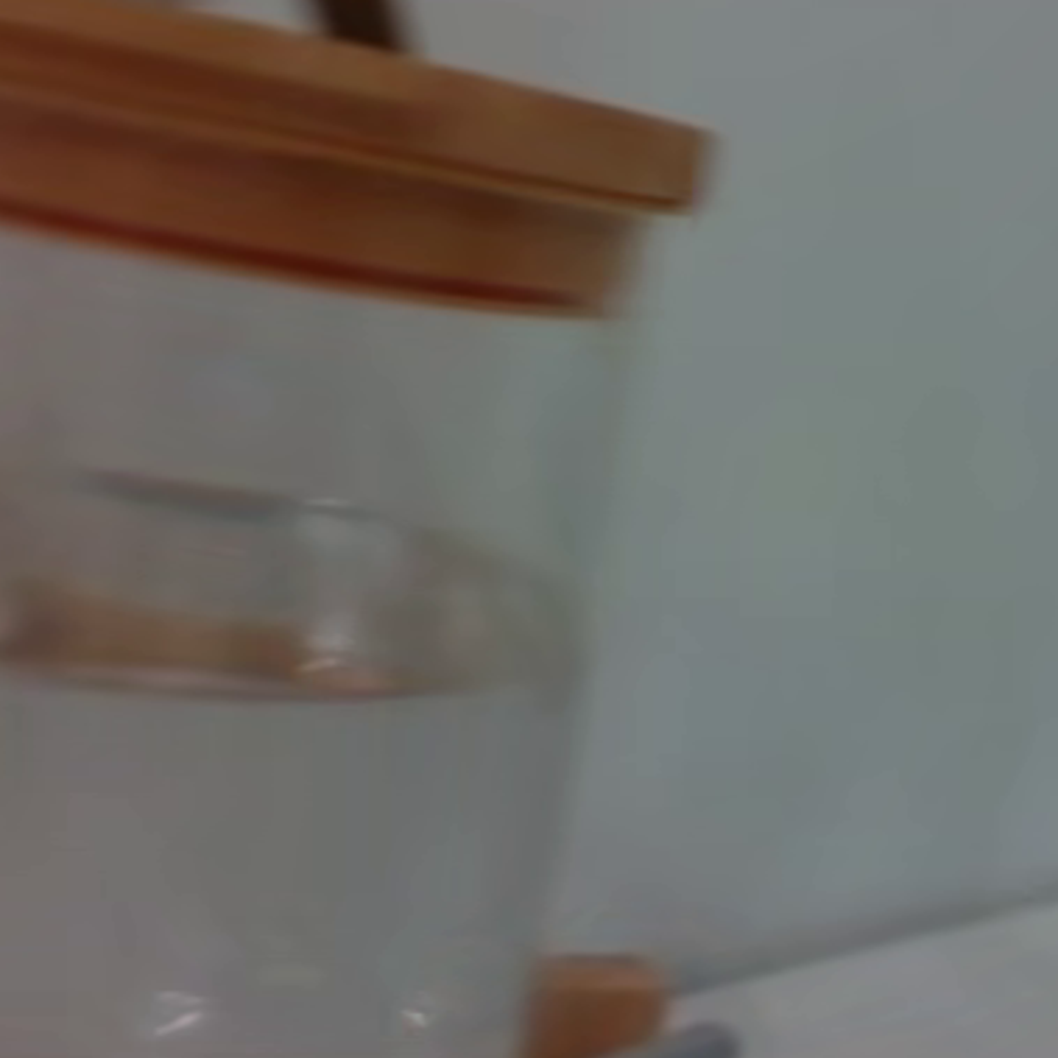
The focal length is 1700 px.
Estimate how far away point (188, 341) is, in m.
0.245
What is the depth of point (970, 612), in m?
0.684
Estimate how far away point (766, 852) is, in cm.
65.5
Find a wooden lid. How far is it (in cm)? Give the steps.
Pixel: (65, 107)
Edge pixels: (250, 269), (301, 37)
Span in pixels = √((301 - 250)² + (269 - 37)²) = 238 px
True span ≈ 3.3 cm
Depth = focal length · true span / span in pixels = 1700 · 3.3 / 238 = 23.6 cm
